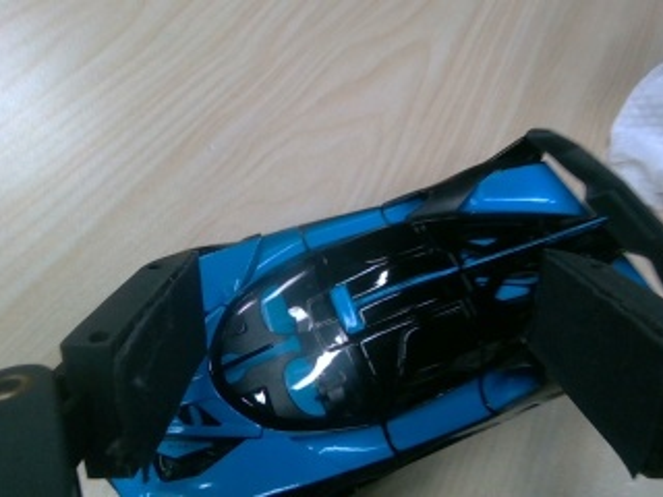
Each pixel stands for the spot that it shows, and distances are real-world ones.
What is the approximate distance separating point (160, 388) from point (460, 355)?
55 millimetres

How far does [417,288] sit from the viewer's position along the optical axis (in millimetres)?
88

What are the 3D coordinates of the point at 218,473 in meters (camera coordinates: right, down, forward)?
(-0.020, 0.041, 0.081)

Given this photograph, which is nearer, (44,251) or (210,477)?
(210,477)

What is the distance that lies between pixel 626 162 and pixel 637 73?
0.065 m

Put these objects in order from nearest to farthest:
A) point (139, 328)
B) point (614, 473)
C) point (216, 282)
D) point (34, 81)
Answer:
point (139, 328) < point (216, 282) < point (614, 473) < point (34, 81)

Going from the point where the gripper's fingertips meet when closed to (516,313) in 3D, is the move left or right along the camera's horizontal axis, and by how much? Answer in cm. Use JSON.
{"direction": "right", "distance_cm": 3.0}

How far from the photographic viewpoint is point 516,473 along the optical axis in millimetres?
117

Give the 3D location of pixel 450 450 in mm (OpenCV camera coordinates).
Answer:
(31, 54, 119)

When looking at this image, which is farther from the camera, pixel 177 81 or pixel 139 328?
pixel 177 81

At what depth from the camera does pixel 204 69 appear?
189 millimetres

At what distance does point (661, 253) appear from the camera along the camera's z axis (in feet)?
0.320

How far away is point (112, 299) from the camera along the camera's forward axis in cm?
7.5

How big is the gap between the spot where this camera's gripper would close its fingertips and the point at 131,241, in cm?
7.9

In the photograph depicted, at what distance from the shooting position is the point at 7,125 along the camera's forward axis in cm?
16.6

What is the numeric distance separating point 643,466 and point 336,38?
195mm

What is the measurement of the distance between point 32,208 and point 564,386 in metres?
0.163

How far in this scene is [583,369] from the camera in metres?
0.078

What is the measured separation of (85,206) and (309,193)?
0.076m

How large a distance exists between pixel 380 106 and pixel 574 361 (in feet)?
0.434

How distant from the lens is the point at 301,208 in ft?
0.510

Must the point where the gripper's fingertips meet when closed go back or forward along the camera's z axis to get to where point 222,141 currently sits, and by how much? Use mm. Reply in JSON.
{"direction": "forward", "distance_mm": 55}

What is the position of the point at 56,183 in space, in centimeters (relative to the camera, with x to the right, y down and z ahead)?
(-9.6, -2.3, 15.4)

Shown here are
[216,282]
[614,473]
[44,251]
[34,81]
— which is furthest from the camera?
[34,81]

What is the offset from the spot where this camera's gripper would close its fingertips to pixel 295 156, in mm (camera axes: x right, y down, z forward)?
(-21, -42, 54)

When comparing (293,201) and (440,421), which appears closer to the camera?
(440,421)

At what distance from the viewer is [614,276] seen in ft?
0.259
